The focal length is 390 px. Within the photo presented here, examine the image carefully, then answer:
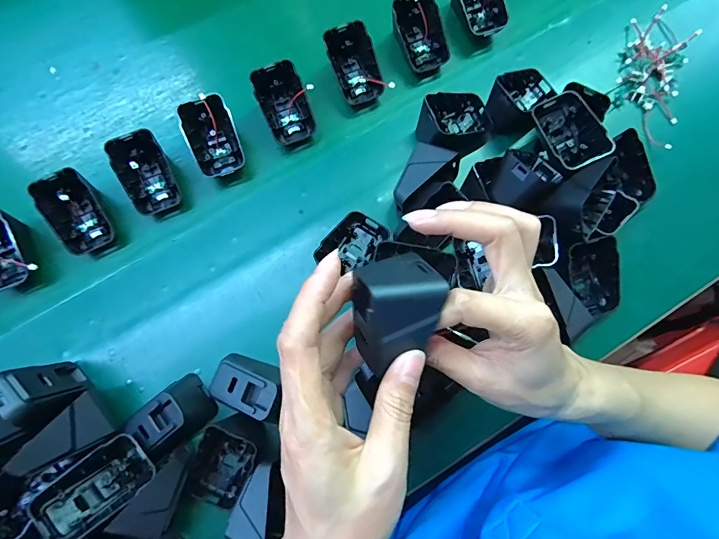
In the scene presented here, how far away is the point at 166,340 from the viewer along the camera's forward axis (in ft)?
1.130

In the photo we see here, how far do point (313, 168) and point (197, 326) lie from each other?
183 millimetres

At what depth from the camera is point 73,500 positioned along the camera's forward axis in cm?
28.7

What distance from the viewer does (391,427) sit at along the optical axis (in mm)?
187

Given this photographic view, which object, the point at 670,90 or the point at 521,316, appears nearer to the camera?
the point at 521,316

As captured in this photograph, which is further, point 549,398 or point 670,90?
point 670,90

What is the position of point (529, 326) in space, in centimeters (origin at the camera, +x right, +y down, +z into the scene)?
(8.7, 2.9, 19.5)

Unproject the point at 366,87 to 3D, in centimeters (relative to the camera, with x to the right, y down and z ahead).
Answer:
(0.7, -18.4, 39.9)

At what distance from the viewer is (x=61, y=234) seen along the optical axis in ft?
1.146

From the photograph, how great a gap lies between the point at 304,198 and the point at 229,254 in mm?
87

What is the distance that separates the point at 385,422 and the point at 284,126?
0.993ft

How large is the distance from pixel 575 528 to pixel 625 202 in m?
0.264

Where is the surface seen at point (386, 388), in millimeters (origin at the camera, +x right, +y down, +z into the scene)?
(14, 61, 197)

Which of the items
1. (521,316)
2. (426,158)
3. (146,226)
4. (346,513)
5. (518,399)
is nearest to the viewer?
(346,513)

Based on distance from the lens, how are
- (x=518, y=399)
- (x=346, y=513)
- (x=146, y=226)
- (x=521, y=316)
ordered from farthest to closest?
(x=146, y=226) > (x=518, y=399) > (x=521, y=316) > (x=346, y=513)

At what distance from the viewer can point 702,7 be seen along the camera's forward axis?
421 mm

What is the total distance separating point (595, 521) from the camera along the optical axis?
0.679 feet

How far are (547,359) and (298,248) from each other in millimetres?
226

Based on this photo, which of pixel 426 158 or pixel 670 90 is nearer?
pixel 426 158

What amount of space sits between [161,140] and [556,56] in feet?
1.347

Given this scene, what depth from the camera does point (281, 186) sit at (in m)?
0.377

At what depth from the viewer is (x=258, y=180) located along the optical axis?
0.385m

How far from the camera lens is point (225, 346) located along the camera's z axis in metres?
0.342
